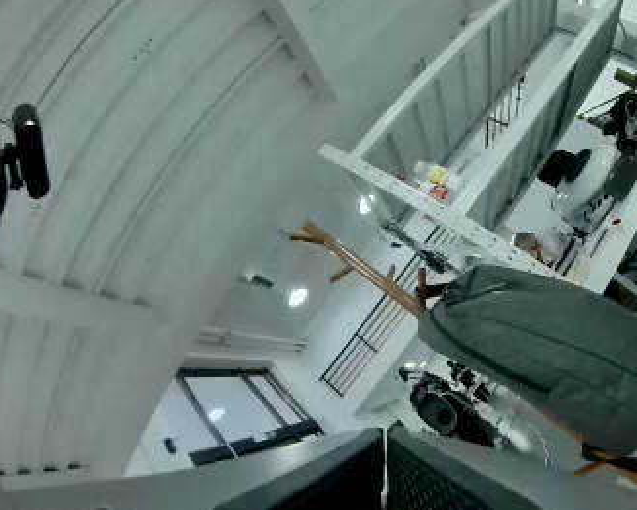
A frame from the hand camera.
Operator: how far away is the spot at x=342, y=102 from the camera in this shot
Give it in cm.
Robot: Somewhere near 199.5cm.
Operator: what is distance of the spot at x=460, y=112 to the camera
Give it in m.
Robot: 1.308m.
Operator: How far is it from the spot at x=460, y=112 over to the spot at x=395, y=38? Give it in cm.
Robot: It comes to 127.7cm.
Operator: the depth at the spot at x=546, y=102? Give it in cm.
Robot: Its depth is about 74.5cm.
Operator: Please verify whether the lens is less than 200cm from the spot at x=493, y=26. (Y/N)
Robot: Y
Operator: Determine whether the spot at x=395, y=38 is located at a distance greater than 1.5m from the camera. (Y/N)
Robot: Y
